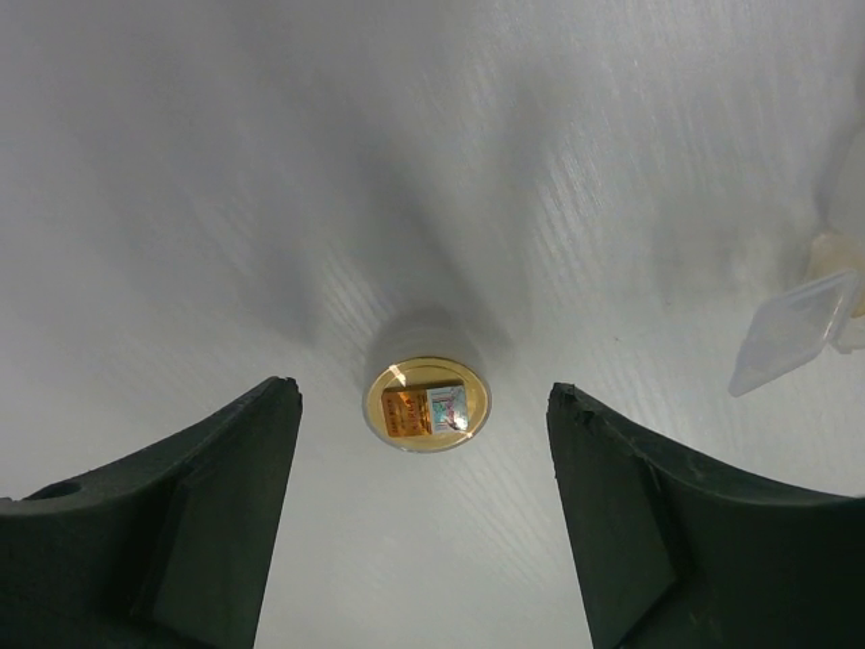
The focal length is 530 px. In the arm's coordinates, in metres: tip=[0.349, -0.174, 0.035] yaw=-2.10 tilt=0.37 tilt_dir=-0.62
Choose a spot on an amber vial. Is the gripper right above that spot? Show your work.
Amber vial: at (427, 403)
Where the gripper would land: (421, 380)
Error right in the picture: about 0.002 m
Error up in the picture: about -0.008 m
Picture right, in the arm's axes = (cos(yaw), sin(yaw)) = (cos(-2.10), sin(-2.10)) = (-0.505, -0.863)
Picture up, in the arm's axes = (-sin(yaw), cos(yaw)) = (0.863, -0.505)
Move = error right * picture right + error up * picture up = 0.002 * (-0.505, -0.863) + (-0.008) * (0.863, -0.505) = (-0.008, 0.002) m
New position = tip + move = (0.349, -0.174) + (-0.008, 0.002) = (0.341, -0.172) m
Distance to move = sqrt((-0.008)^2 + 0.002^2) = 0.008 m
Lined up (within 0.02 m)? 0.008 < 0.02, so yes
